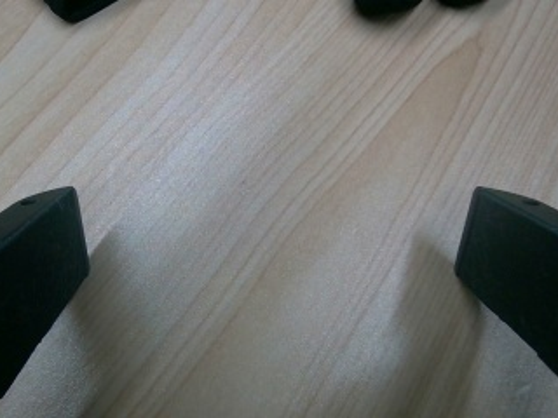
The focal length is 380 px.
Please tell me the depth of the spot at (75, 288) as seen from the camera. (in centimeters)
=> I'd estimate 7.6cm.
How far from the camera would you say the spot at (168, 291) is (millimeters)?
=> The spot at (168, 291) sits about 90mm away.
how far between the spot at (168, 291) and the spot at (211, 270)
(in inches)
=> Straight line: 0.5in.
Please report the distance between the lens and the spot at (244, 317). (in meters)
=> 0.090m or so.
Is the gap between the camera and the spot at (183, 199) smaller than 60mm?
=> No.
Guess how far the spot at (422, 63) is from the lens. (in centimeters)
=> Close to 12.5cm.
